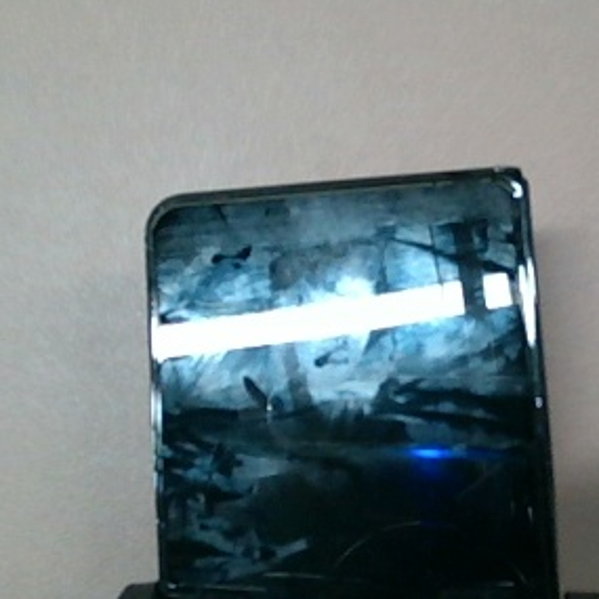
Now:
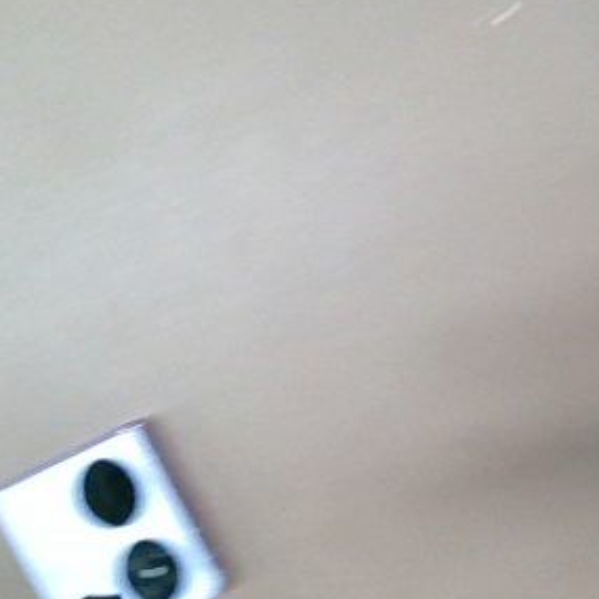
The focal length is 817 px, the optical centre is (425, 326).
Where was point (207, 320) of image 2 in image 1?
out of view
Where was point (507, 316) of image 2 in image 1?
out of view
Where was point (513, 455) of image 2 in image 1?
out of view
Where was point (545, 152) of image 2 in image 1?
out of view
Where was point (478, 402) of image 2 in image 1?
out of view
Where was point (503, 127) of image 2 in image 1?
out of view
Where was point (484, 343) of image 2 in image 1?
out of view
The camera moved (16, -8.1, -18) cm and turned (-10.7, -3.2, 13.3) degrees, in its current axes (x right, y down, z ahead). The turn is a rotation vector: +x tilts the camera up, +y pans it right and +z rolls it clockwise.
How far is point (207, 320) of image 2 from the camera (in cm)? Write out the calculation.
In image 1: out of view, so can't triangulate
Estimated depth ≈ 35.7 cm
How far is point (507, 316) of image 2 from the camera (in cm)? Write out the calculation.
In image 1: out of view, so can't triangulate
Estimated depth ≈ 35.0 cm
